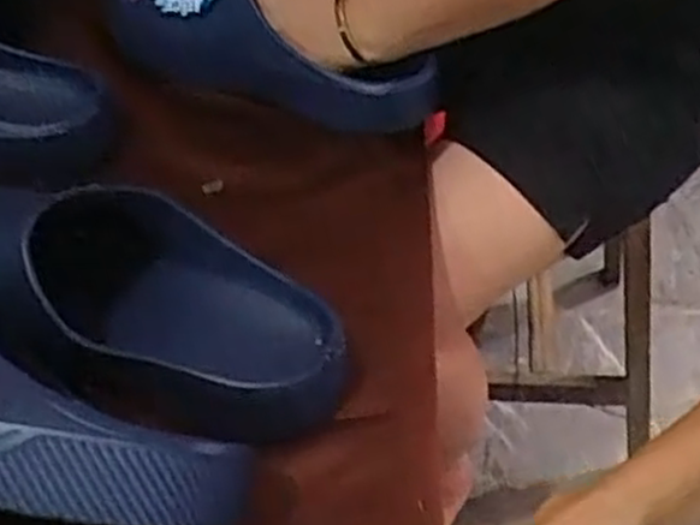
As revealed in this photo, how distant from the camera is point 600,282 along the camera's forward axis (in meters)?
1.469

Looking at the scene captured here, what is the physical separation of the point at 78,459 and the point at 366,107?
38.0 centimetres

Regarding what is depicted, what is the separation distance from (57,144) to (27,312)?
7.99 inches

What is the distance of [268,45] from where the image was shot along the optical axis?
701 mm

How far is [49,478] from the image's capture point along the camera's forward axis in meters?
0.394

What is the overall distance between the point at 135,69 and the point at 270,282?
28.9 cm

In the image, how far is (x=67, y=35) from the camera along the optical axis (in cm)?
75.1

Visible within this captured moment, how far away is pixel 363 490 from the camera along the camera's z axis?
488 millimetres

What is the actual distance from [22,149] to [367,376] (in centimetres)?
30.9

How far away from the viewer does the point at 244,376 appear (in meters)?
0.492

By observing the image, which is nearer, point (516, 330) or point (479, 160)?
point (479, 160)

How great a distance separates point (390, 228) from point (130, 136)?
0.659 feet

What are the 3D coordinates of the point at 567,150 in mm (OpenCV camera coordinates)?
(181, -93, 780)

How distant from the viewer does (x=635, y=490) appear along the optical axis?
360 mm

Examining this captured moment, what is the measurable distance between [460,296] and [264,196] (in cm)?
17.0

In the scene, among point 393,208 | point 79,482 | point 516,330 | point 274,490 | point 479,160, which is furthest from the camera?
point 516,330

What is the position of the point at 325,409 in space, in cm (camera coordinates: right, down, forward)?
(-1.3, 7.9, 50.8)

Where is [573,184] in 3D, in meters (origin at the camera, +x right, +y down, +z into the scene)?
(0.191, -0.067, 0.800)

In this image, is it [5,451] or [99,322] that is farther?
[99,322]

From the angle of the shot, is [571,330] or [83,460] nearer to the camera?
[83,460]

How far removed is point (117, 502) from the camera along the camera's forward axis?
39.4cm

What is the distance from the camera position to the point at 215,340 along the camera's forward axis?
0.510 meters

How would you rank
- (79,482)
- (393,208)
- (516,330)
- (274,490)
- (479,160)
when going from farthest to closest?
(516,330)
(479,160)
(393,208)
(274,490)
(79,482)
